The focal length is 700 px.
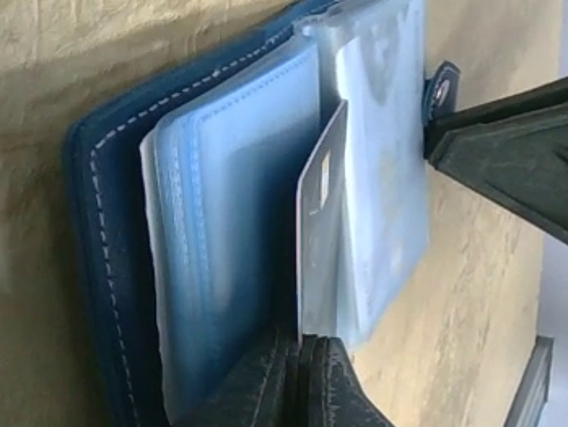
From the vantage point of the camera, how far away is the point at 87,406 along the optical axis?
0.410 ft

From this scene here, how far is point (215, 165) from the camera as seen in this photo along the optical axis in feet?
0.404

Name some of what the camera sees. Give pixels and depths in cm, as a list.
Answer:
- card holder [100,183]: 10.8 cm

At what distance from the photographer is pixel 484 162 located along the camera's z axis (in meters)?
0.215

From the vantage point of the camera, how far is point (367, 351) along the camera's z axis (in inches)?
9.49

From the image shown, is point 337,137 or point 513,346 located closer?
point 337,137

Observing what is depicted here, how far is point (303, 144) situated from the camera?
0.155m

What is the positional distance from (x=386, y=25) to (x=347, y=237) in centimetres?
5.7

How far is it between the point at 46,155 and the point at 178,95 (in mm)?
25

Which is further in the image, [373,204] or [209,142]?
[373,204]

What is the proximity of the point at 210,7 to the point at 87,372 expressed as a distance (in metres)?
0.072

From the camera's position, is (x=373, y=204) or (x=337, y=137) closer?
(x=337, y=137)

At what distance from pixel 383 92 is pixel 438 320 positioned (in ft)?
0.510

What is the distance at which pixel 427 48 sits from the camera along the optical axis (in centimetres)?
24.5

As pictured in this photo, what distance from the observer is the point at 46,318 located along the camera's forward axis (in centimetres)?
11.4

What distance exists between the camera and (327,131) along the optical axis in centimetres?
15.7

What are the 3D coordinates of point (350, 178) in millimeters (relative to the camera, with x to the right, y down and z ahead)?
(17, -9, 178)

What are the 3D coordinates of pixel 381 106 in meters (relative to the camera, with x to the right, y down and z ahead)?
(0.027, -0.029, 0.189)
